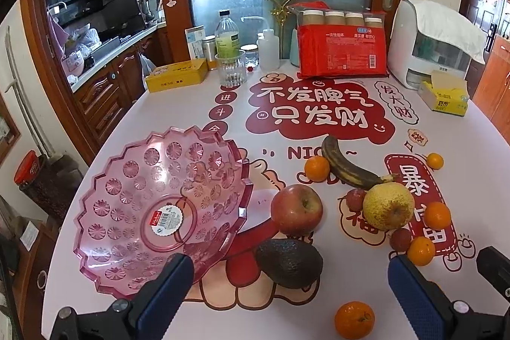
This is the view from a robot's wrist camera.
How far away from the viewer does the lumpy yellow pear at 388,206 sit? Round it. 27 centimetres
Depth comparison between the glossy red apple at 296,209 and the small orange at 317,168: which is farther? the small orange
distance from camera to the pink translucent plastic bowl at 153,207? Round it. 33 centimetres
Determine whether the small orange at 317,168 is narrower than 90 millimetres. yes
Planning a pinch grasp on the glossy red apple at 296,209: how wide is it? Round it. 6 centimetres
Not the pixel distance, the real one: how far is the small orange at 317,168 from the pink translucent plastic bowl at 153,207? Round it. 27 centimetres
